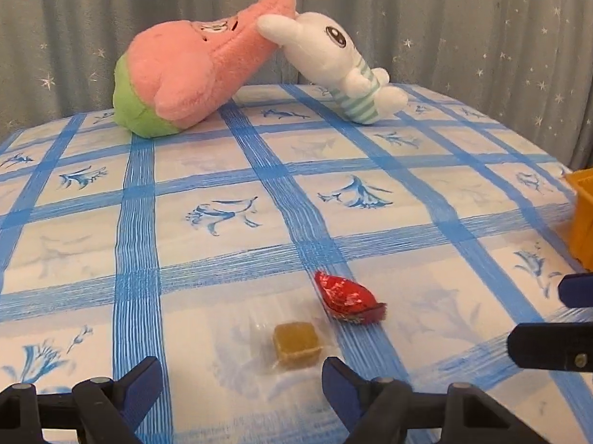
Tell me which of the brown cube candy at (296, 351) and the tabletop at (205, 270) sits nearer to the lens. brown cube candy
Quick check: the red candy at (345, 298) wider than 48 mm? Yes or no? No
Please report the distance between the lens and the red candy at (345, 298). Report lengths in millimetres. 175
